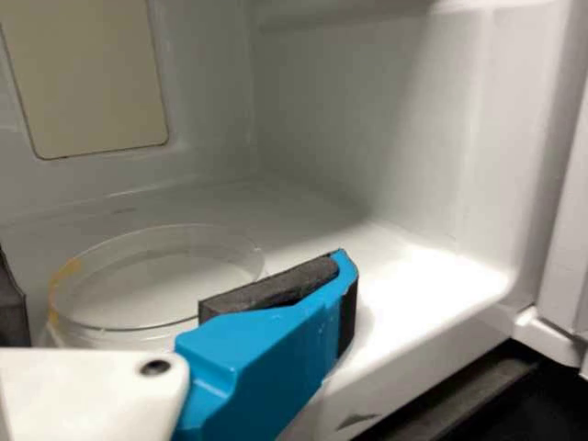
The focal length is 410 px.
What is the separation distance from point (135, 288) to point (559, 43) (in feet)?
0.664

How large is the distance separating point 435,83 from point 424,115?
1.7 centimetres

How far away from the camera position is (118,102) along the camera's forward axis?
1.120 ft

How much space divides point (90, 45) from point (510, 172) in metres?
0.308

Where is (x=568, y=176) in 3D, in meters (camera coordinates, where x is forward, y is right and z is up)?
(0.167, 0.112, 0.016)

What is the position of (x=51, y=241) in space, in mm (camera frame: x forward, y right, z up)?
(275, -158, -16)

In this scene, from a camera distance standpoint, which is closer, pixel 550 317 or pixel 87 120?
pixel 550 317

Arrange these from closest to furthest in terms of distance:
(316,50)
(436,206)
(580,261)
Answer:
1. (580,261)
2. (436,206)
3. (316,50)

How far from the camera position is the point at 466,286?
0.195 m

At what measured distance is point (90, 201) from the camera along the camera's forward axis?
0.348 m

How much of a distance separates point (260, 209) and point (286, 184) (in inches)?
2.34

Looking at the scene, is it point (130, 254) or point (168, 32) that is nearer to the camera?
point (130, 254)

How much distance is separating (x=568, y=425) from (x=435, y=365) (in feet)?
0.270

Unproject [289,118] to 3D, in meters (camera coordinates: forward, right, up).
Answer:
(0.337, -0.001, 0.080)

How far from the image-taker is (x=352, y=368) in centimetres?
14.9

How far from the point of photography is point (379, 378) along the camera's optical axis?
0.156m

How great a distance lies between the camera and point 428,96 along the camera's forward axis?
8.11 inches

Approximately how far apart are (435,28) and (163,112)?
0.799 feet

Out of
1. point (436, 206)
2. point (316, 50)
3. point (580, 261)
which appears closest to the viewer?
point (580, 261)

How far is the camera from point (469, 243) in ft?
0.673

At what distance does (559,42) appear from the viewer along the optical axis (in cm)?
15.0

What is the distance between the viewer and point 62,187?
0.339 metres

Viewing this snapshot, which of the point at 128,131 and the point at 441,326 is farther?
the point at 128,131
